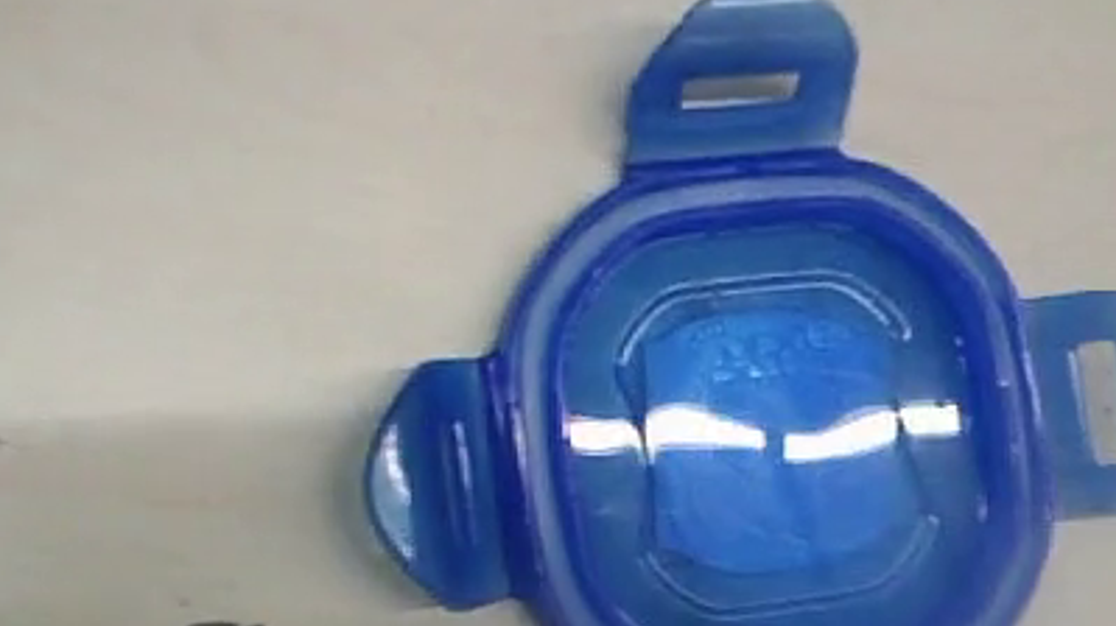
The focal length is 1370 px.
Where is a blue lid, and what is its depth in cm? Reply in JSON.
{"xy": [781, 496], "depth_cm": 20.6}
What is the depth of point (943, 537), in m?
0.210
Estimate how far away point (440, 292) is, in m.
0.199
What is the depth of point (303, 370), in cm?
19.4
